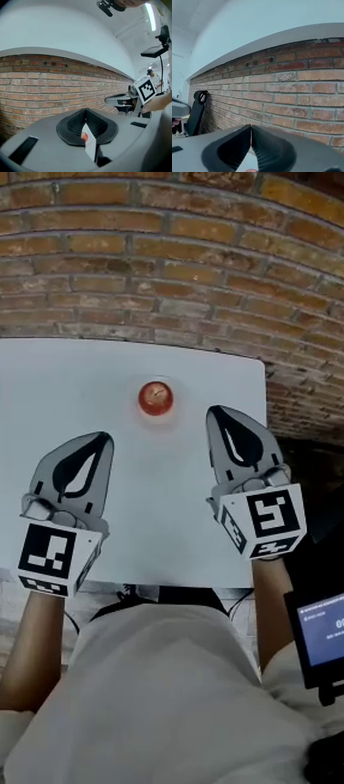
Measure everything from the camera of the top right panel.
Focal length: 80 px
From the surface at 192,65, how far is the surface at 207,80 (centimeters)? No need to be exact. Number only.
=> 70
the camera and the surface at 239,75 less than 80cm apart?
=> yes
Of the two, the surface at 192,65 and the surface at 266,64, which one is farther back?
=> surface at 192,65
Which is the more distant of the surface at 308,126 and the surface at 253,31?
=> surface at 253,31
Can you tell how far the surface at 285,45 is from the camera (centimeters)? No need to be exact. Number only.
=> 42
